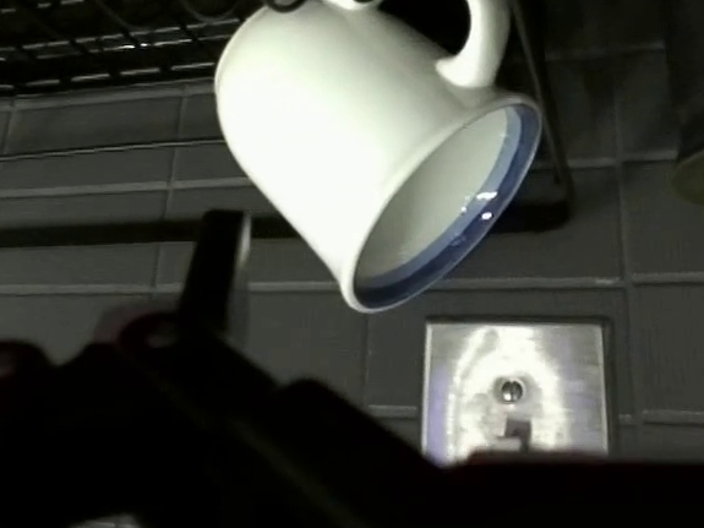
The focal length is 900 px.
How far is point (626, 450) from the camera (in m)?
0.304
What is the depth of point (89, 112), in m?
0.448
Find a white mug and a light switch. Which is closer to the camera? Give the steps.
White mug: at (336, 110), depth ≈ 29.0 cm
Light switch: at (518, 369), depth ≈ 32.4 cm
Compare the depths: 29.0 < 32.4
Closer: white mug
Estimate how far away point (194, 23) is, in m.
0.374
